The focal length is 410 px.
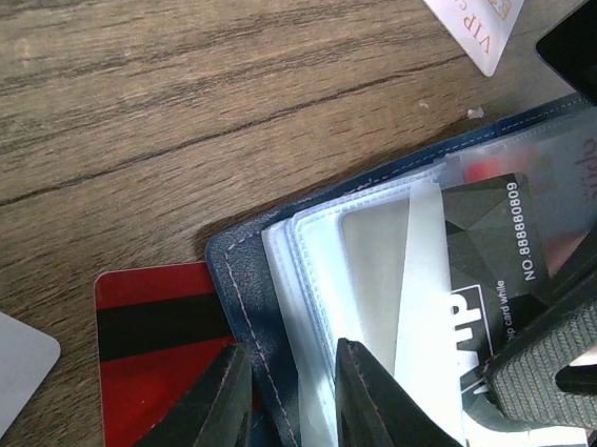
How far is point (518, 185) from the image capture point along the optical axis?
11.2cm

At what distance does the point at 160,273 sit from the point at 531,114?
0.131 m

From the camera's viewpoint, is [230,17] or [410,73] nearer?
[230,17]

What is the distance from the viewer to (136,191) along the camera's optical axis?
0.086 m

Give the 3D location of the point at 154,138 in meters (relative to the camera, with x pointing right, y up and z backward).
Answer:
(-0.031, 0.018, -0.088)

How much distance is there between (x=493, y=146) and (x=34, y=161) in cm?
11.6

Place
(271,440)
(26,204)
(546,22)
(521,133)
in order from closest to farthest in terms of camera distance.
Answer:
(26,204) < (271,440) < (521,133) < (546,22)

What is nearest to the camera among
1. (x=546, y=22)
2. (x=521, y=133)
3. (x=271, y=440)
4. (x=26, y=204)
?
(x=26, y=204)

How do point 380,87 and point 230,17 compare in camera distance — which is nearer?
point 230,17

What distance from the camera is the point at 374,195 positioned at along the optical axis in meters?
0.103

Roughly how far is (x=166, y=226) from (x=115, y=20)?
0.044 meters

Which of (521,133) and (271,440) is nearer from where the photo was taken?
(271,440)

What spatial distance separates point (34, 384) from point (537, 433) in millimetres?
128

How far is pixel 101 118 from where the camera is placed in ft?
0.270

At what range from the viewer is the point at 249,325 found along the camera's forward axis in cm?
9.7

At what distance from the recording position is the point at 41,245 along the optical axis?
7.8 centimetres

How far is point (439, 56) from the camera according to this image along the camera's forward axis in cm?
13.1

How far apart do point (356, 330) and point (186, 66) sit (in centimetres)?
7.2

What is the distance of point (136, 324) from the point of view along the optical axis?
8.7 centimetres

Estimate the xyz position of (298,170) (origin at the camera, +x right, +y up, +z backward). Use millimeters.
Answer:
(0, 14, -106)

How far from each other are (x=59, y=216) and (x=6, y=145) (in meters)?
0.016

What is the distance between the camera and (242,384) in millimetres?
85

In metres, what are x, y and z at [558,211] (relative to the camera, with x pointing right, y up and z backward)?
(0.073, 0.003, -0.116)
